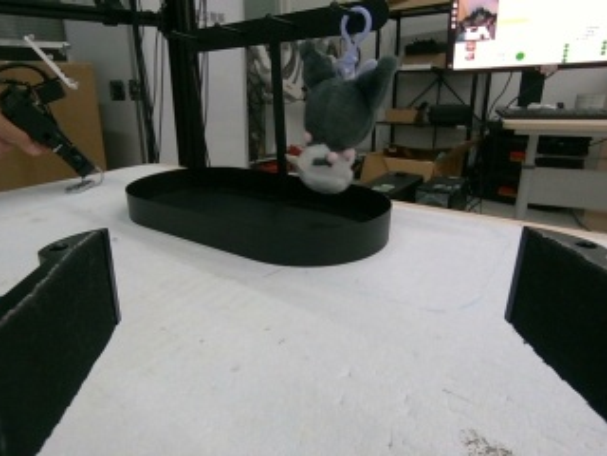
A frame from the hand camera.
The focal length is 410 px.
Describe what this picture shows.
A dark grey plush toy hangs from a black rack above a black oval tray on a white tabletop, with gripper jaws at both sides and a cluttered workspace behind.
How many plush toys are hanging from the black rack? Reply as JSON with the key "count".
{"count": 1}
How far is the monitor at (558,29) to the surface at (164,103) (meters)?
Approximately 1.41 m.
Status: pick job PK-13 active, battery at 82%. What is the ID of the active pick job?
The active pick job is PK-13.
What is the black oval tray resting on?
The black oval tray is resting on the white tabletop.
